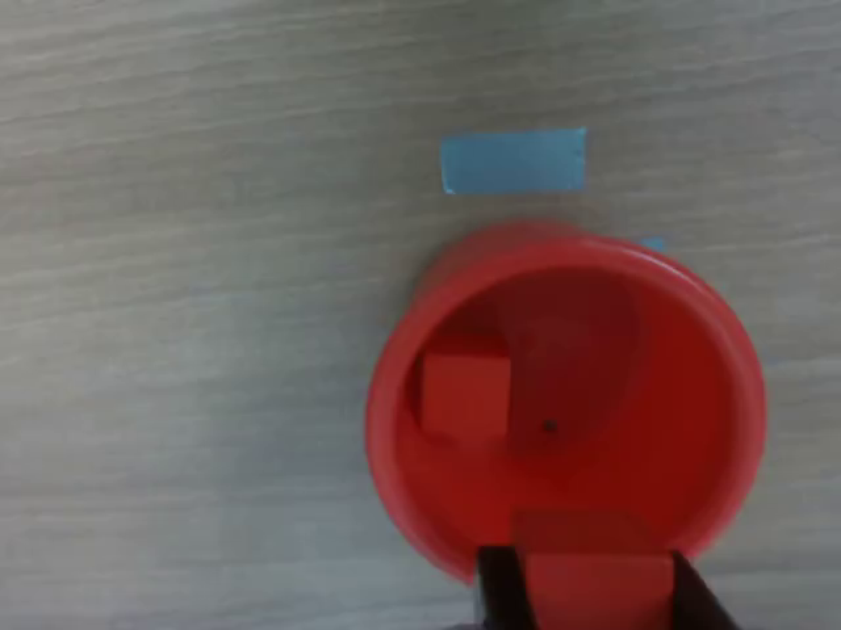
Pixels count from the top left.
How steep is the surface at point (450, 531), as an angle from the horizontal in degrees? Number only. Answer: 86
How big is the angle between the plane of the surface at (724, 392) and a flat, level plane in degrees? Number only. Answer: 86
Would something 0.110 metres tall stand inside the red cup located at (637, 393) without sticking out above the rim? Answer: no
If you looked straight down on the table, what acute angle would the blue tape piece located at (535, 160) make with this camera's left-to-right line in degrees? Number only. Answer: 2
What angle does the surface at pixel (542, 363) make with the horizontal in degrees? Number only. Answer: 1
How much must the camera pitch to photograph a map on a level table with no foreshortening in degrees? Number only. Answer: 17
